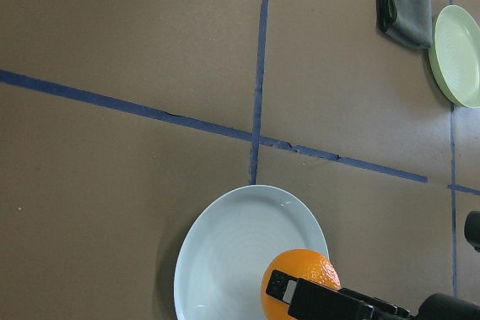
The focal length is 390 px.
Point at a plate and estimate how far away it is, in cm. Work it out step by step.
Position in the image: (460, 61)
Opposite edges: (446, 7), (472, 107)
Apparent span = sqrt((472 - 446)^2 + (107 - 7)^2) = 103 px
True span: about 18.5 cm
Distance from the camera = focal length * true span / apparent span = 390 * 18.5 / 103 = 70.0 cm
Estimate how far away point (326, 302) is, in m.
0.295
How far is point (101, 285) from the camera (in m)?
0.329
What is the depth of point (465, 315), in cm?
25.6
